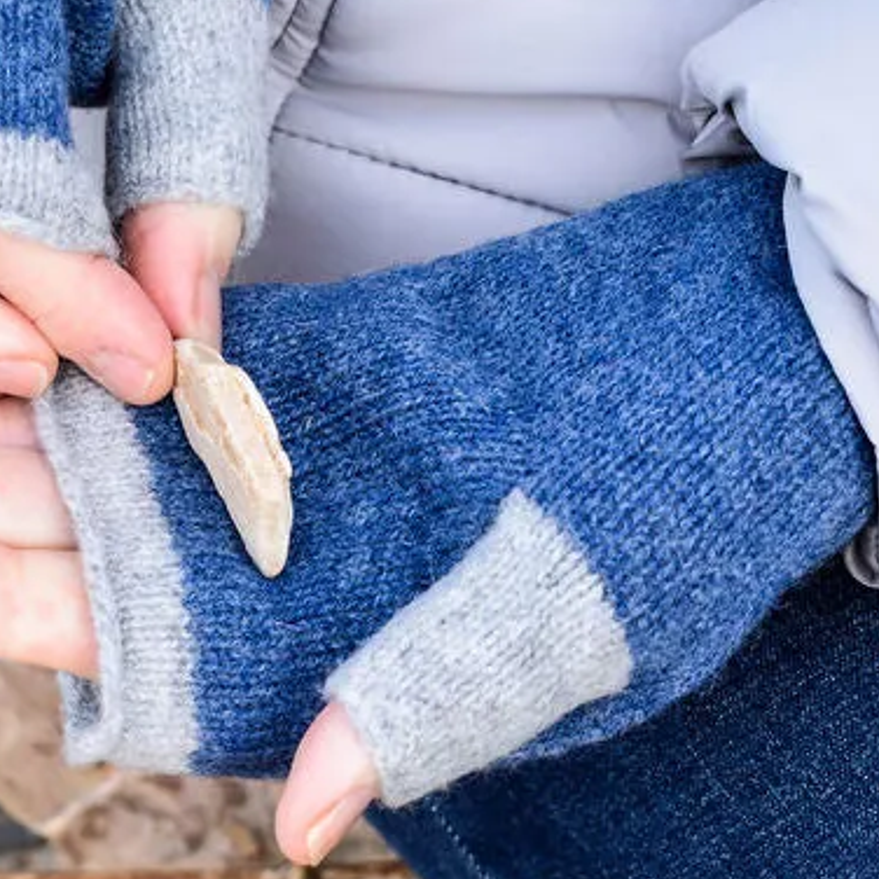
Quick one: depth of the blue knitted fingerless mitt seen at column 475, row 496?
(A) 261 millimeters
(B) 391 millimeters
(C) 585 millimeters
(C)
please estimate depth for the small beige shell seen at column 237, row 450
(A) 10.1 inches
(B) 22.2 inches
(B)
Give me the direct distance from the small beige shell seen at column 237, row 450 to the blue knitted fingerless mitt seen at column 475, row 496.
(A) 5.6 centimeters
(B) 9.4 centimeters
(A)
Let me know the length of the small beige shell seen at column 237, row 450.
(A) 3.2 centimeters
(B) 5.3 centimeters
(B)
